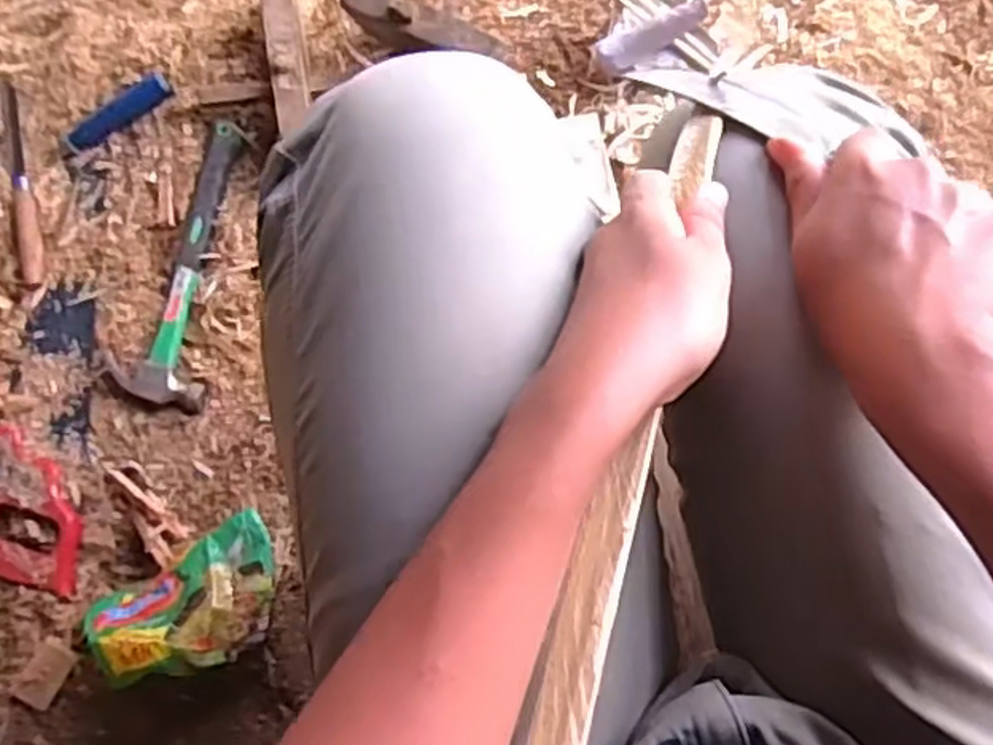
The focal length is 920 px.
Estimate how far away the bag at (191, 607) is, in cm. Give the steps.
Endpoints: (92, 659), (274, 545)
Actual span ~ 17.5 cm
Span in the image = sqrt((274 - 92)**2 + (659 - 545)**2) = 215 px
Distance = focal length * actual span / span in the image = 920 * 17.5 / 215 = 74.9 cm
